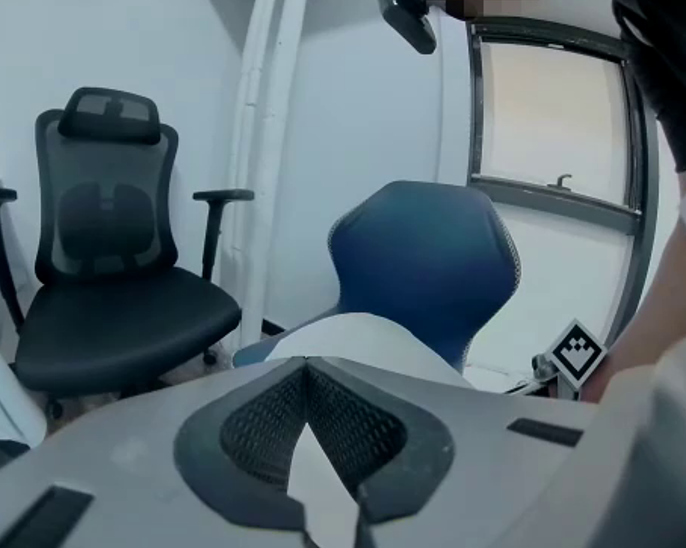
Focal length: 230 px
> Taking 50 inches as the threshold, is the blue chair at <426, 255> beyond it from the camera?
Nope
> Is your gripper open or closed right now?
Closed, or very nearly so.
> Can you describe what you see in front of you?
I see a room with pale walls, a black mesh office chair on the left, a blue chair in the middle, a dark-framed window on the right, part of a person's arm, and my gripper in the foreground.
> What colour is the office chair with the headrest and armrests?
The office chair with the headrest is black.
